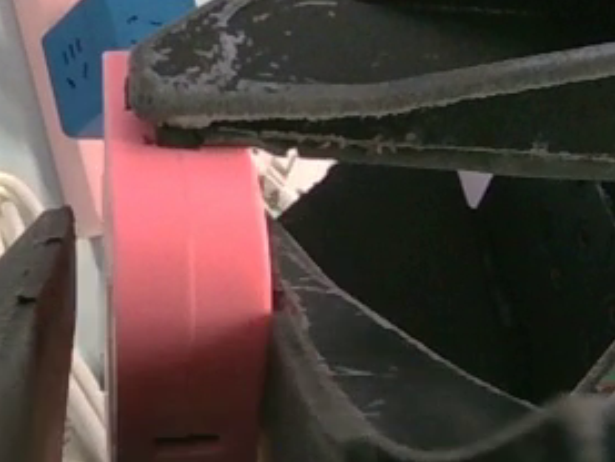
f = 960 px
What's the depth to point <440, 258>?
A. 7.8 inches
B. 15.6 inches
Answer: A. 7.8 inches
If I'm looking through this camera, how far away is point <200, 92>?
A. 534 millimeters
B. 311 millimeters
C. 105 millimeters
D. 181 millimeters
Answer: C. 105 millimeters
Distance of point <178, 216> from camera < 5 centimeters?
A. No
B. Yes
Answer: A. No
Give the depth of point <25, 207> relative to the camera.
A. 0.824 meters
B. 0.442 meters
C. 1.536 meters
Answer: B. 0.442 meters
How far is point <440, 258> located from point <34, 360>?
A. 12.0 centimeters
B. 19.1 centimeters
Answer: A. 12.0 centimeters
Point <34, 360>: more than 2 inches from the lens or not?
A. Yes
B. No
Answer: A. Yes
